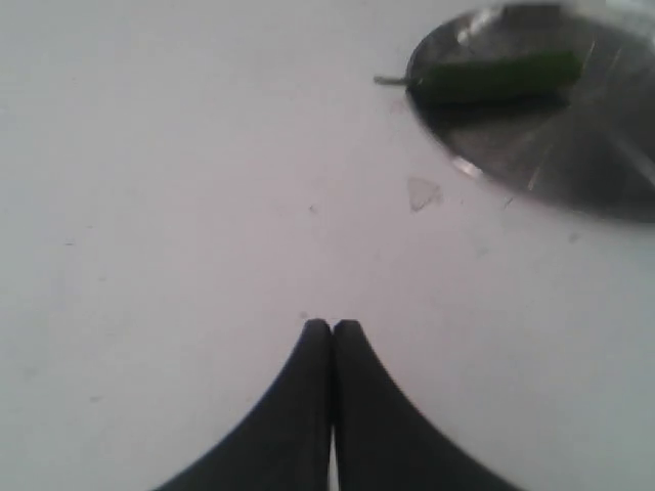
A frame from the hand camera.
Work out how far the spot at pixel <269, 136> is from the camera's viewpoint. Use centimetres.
The spot at pixel <269, 136> sits about 35.7 centimetres away.
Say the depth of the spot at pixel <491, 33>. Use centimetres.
It's 43.3 centimetres away.
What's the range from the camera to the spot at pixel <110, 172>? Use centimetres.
Around 33.0 centimetres.
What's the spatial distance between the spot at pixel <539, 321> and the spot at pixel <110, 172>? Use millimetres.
Approximately 271 millimetres.
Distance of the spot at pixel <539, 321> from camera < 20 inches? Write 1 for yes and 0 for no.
1
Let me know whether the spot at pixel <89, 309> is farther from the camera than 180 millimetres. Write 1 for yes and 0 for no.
1
